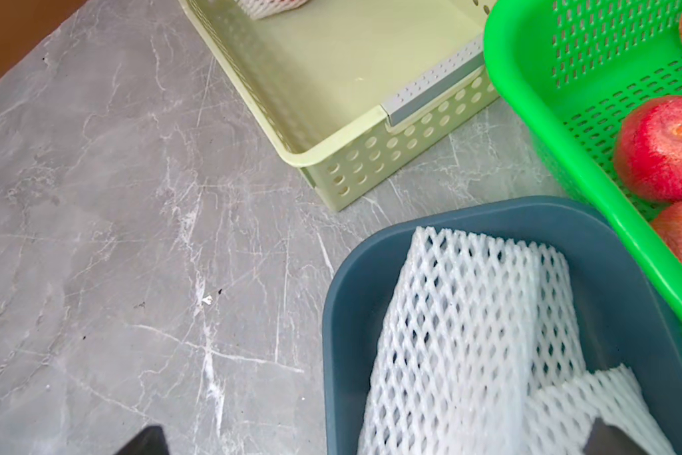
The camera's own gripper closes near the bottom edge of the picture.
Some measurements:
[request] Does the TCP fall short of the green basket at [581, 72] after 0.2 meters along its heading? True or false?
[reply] True.
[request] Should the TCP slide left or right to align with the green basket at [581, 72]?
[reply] My answer: right.
